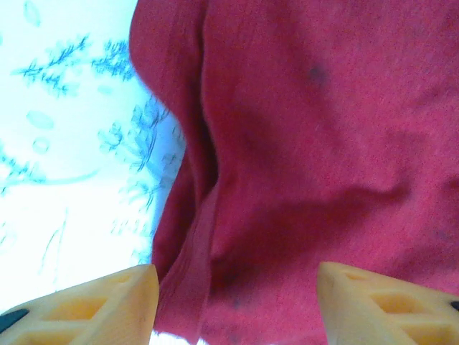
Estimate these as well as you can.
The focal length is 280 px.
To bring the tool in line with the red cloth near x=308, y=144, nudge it right.
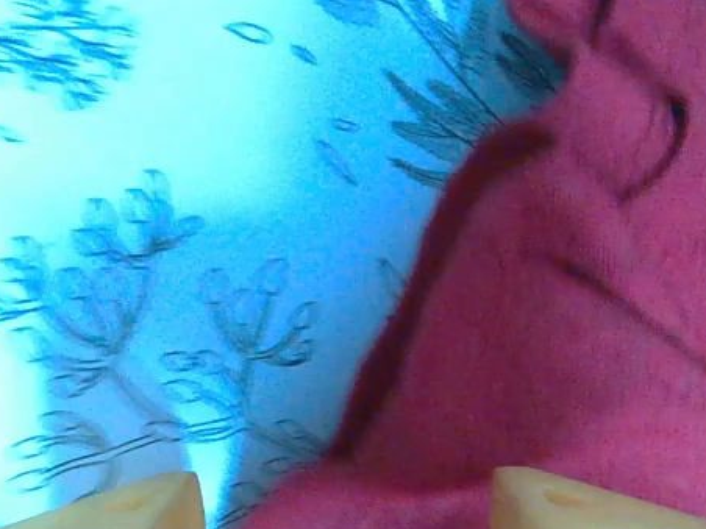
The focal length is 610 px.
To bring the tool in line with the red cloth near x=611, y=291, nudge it right.
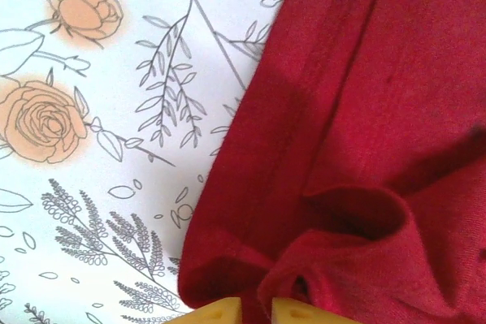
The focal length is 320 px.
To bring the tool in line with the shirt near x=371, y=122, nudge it right.
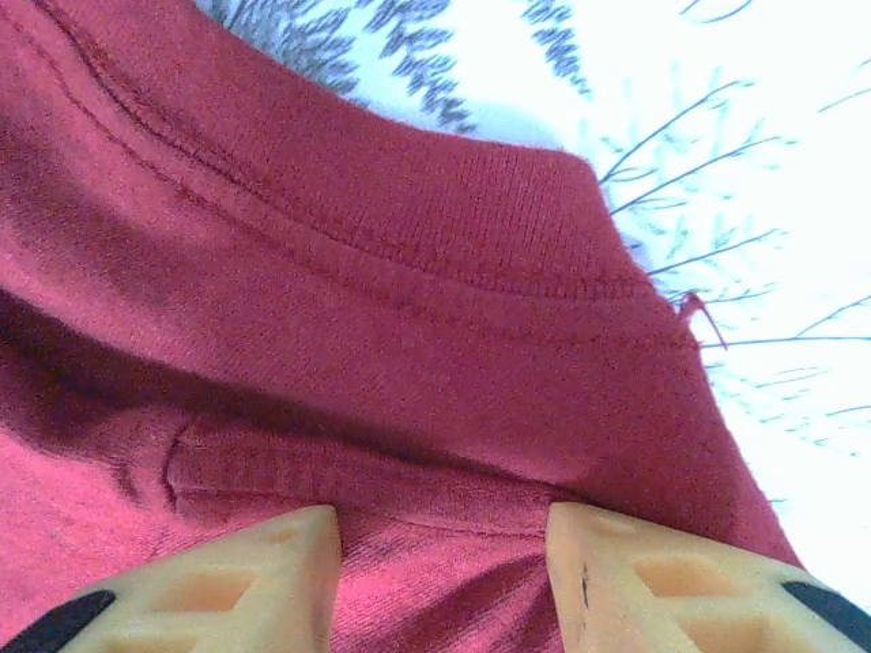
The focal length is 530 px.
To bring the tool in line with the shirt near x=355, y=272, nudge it left.
